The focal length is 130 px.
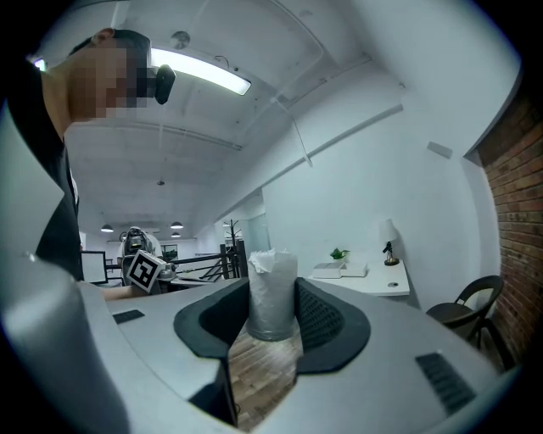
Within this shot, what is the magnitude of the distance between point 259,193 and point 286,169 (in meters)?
0.91

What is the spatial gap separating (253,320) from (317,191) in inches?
63.09

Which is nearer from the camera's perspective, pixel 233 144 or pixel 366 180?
pixel 366 180

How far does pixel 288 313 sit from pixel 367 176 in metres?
1.46

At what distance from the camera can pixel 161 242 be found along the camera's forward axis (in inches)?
221.62

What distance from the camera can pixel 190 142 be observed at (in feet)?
8.29

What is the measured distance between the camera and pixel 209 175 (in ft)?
13.36

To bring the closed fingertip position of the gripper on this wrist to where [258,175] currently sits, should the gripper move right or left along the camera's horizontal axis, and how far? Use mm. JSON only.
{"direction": "left", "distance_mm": 260}

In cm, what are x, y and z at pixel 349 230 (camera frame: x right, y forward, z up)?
(82.0, 123.0, -15.5)

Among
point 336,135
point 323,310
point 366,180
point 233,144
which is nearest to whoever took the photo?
point 323,310

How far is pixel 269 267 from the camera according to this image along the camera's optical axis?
9.5 cm

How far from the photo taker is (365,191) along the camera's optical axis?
3.667 ft

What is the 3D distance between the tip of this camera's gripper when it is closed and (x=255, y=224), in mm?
4959

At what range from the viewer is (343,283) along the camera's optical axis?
81.2cm

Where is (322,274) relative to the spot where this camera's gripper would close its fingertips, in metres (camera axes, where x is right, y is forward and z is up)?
(0.448, 0.915, -0.462)

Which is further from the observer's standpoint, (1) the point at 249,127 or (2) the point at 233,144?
(2) the point at 233,144

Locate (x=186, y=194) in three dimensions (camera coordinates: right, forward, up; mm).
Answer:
(-3632, 4774, 885)

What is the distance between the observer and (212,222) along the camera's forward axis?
4632 mm

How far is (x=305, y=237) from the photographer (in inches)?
65.13

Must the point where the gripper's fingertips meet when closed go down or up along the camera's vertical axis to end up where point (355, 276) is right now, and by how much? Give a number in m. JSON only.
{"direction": "down", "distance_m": 0.428}

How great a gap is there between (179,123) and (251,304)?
10.180ft

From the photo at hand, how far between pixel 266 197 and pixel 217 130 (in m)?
1.81

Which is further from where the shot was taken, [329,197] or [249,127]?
[249,127]

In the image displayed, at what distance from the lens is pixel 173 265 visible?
256mm

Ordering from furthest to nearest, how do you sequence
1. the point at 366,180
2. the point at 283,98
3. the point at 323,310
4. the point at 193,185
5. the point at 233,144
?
the point at 193,185 > the point at 233,144 > the point at 283,98 > the point at 366,180 > the point at 323,310

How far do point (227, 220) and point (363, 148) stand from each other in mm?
5059

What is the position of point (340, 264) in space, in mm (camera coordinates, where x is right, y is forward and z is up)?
(616, 1038, -440)
